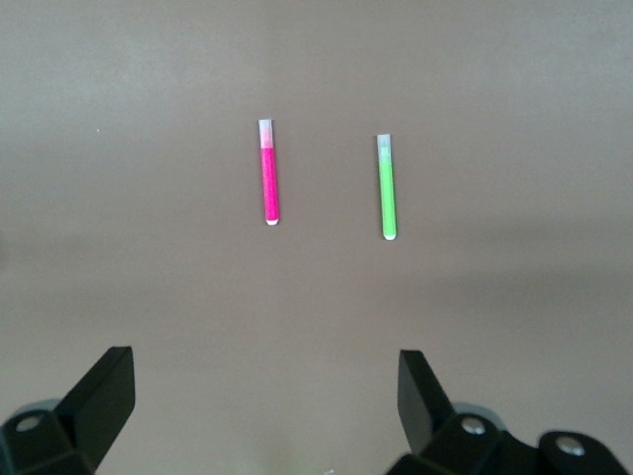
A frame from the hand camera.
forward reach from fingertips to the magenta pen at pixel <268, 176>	41.8 cm
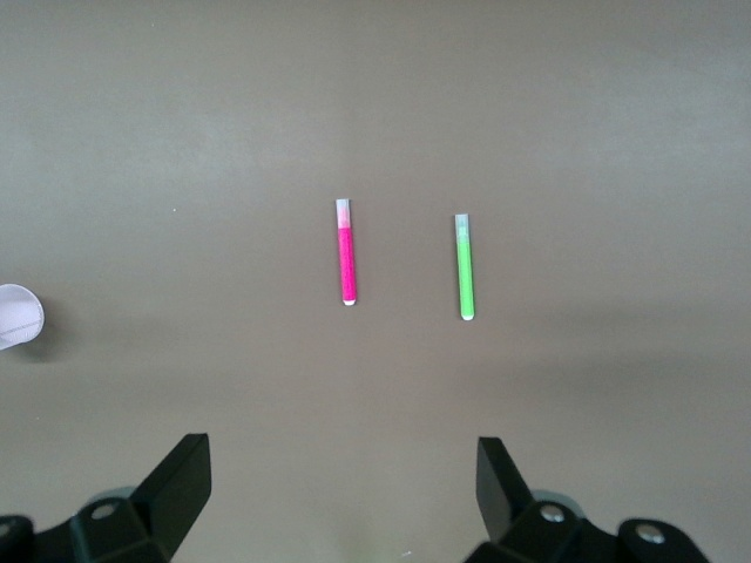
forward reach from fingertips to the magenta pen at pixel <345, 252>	42.0 cm
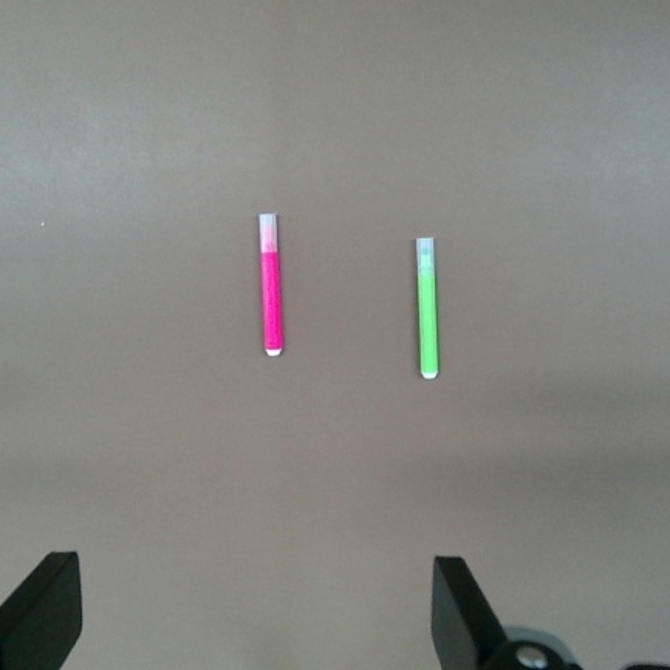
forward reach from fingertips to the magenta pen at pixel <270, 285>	42.1 cm
